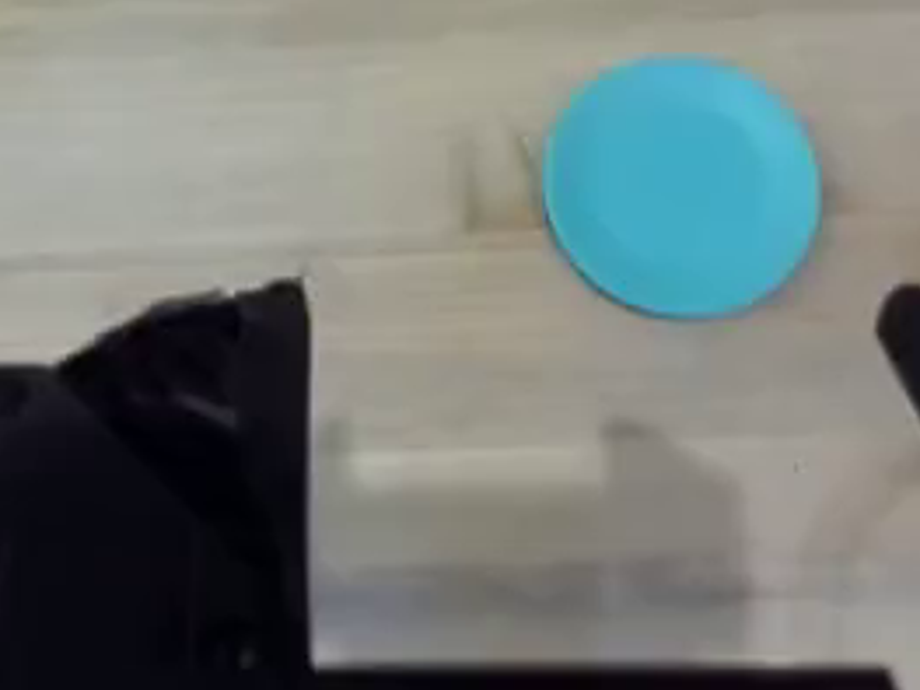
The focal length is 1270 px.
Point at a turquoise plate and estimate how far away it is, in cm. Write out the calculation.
Pixel: (683, 187)
Opposite edges: (543, 187), (820, 187)
Size in the image = 820 - 543 = 277 px
True size: about 11.4 cm
Distance = focal length * true size / size in the image = 1270 * 11.4 / 277 = 52.3 cm
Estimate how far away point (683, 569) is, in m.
0.51
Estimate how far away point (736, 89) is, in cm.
54.7
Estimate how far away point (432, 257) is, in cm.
54.1
